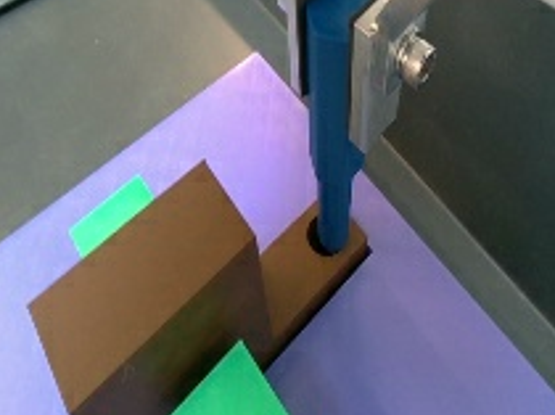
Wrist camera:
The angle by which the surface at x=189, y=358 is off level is 89°.
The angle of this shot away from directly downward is 32°.
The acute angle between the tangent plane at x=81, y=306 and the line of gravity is 89°.
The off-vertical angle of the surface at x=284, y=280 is 88°.
